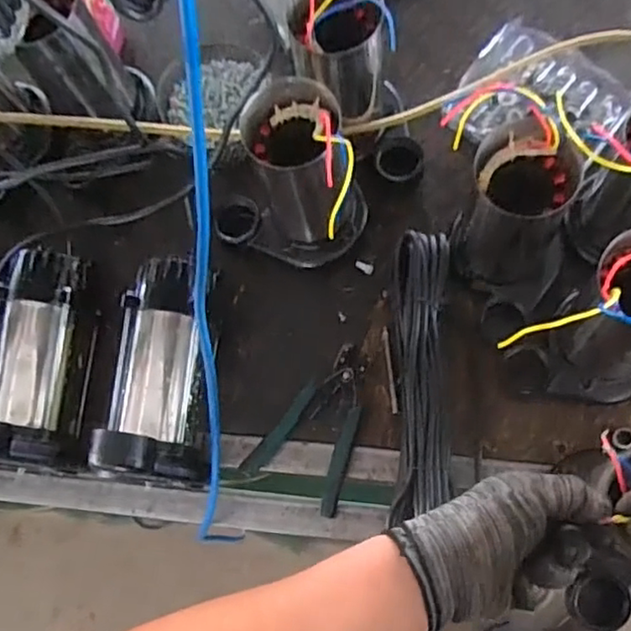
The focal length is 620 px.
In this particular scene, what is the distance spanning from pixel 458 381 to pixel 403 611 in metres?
0.341

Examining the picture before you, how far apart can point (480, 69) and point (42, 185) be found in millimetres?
512

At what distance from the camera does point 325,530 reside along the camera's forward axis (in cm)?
62.4

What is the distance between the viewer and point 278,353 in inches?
28.03

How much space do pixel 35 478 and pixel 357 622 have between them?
0.495 metres

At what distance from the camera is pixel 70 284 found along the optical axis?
27.37 inches

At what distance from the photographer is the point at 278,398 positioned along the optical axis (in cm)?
70.2

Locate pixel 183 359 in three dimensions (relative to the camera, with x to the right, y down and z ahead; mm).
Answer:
(-137, 52, 651)

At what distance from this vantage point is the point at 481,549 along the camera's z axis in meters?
0.341

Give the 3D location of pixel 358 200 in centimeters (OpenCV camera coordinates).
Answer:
(4.9, -11.8, 72.7)

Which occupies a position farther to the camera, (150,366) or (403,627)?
(150,366)

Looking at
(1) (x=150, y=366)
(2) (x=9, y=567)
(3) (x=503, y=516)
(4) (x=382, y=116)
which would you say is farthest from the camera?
(2) (x=9, y=567)

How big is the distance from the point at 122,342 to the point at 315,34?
34.9 cm

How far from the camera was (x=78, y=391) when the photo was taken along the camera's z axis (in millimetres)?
694

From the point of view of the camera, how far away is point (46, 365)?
2.207ft

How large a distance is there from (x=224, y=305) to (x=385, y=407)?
217 millimetres

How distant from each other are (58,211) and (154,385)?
27.0 centimetres

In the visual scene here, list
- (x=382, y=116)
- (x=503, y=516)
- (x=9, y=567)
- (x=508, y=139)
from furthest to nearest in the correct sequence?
1. (x=9, y=567)
2. (x=382, y=116)
3. (x=508, y=139)
4. (x=503, y=516)

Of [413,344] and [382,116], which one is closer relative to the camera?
[413,344]

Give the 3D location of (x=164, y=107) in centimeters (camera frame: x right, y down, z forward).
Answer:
(-18.0, -23.6, 81.8)

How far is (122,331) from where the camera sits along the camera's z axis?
0.648 meters

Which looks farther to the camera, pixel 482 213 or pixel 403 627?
pixel 482 213

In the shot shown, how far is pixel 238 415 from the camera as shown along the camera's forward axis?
27.26 inches
